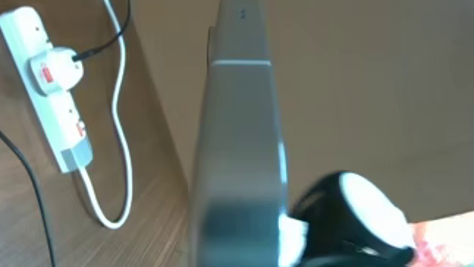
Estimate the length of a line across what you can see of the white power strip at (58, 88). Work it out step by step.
Physical size ≈ 20.4 cm
Edges: (24, 6), (89, 162)
Size in the image = √((89 - 24)² + (162 - 6)²) = 169 px
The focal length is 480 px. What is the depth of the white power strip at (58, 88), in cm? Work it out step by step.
Depth = focal length · physical size / size in the image = 480 · 20.4 / 169 = 57.9 cm
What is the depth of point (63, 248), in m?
0.553
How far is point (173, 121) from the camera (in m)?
1.003
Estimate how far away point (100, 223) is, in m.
0.645
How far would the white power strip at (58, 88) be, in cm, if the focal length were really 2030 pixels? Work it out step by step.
Depth = focal length · physical size / size in the image = 2030 · 20.4 / 169 = 245.0 cm
